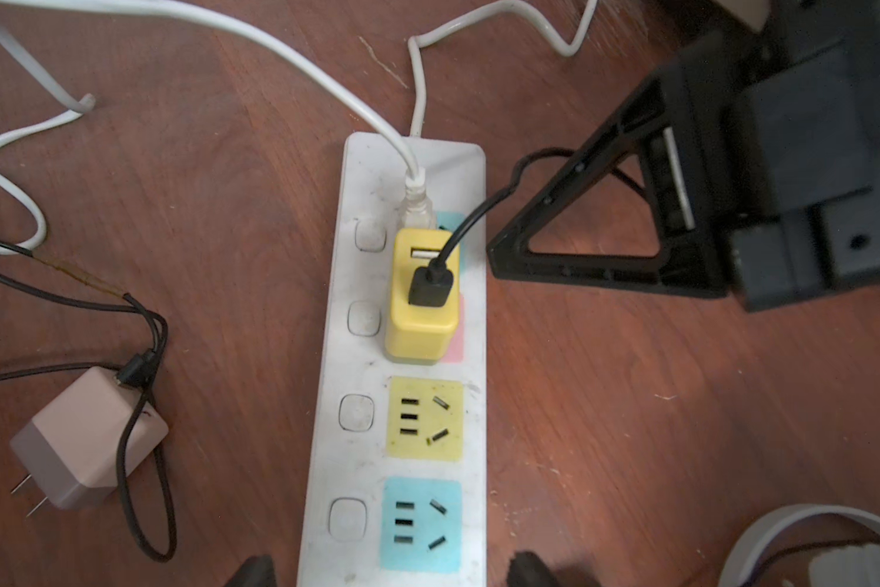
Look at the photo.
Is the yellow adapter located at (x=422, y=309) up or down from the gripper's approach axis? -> up
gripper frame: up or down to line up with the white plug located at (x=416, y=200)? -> up
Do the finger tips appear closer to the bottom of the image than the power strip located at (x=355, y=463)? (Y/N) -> Y
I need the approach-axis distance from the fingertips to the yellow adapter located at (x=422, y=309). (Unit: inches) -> 3.2 inches
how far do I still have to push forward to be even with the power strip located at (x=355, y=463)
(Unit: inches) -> 2.6 inches
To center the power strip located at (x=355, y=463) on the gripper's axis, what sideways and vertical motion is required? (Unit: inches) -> left by 0.7 inches and down by 1.4 inches
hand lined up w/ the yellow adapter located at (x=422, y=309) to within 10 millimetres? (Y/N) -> N
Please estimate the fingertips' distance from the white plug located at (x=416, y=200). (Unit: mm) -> 132 millimetres
